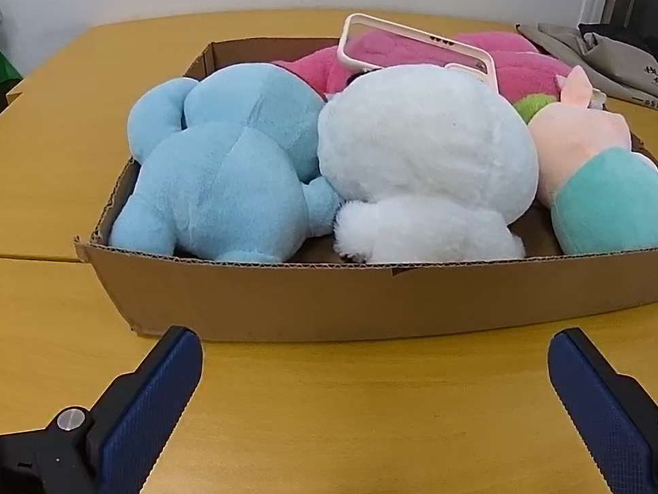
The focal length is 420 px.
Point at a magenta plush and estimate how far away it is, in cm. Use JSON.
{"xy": [531, 71], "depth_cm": 37.2}
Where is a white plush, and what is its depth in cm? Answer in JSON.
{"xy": [429, 160], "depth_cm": 24.4}
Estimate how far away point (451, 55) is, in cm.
38.9
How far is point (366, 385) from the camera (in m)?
0.245
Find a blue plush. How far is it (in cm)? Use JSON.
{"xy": [225, 174], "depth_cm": 24.8}
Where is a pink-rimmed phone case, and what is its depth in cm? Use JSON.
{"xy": [416, 48], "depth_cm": 38.1}
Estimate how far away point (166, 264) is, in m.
0.197
